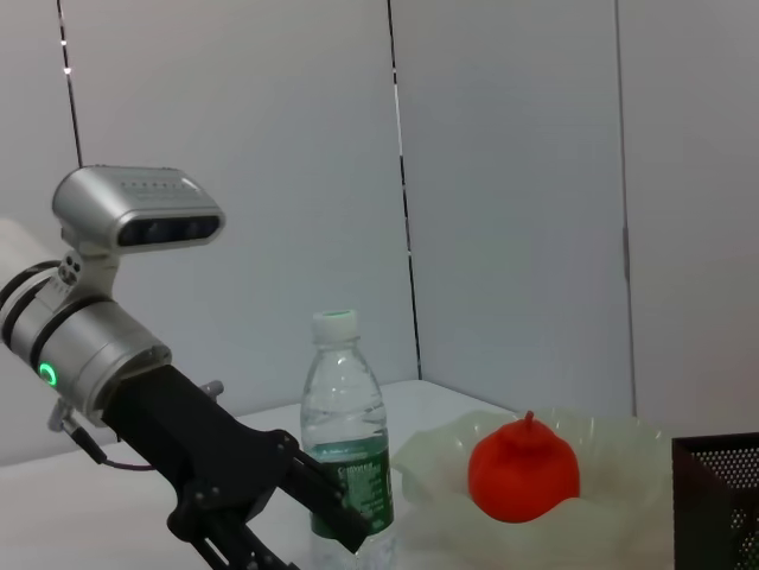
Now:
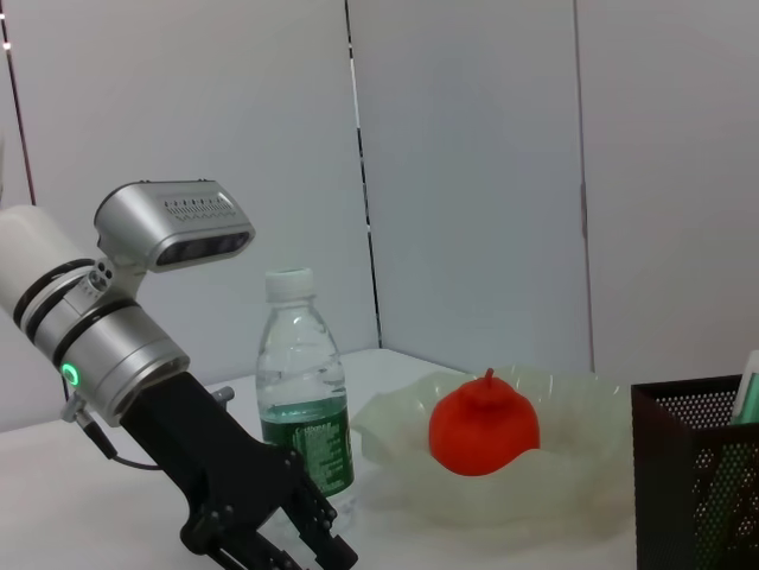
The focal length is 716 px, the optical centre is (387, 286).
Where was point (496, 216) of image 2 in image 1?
[537, 255]
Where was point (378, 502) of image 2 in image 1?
[417, 542]
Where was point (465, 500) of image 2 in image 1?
[504, 545]
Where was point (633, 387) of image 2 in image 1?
[674, 440]
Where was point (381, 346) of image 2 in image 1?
[420, 376]
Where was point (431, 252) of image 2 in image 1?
[472, 287]
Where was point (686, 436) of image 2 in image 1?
[724, 495]
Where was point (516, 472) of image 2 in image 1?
[555, 519]
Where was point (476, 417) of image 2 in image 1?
[515, 460]
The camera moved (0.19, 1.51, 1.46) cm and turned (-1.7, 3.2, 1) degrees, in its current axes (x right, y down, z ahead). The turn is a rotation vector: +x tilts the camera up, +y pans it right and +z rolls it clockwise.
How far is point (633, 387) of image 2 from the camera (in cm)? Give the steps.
Same point in image 1: (674, 440)
Lens distortion: small
With the camera's turn undone = (674, 440) rotated by (1.7, -3.2, -1) degrees = (629, 410)
Disparity in y = 410 - 387 = 23 px
Pixels from centre = 410 - 286 = 124 px
Depth = (focal length · move down - pixels from centre · move ahead) / disparity = (716 · 1.51 - 124 · 1.46) / 23 = (1081.16 - 181.04) / 23 = 900.12 / 23 = 39.1 cm
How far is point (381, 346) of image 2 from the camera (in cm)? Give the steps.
Same point in image 1: (420, 376)
Lens distortion: small
With the camera's turn undone = (420, 376) rotated by (1.7, -3.2, -1) degrees = (381, 354)
Disparity in y = 354 - 346 = 8 px, too small to triangulate
Depth by eye ≈ 100.8 cm
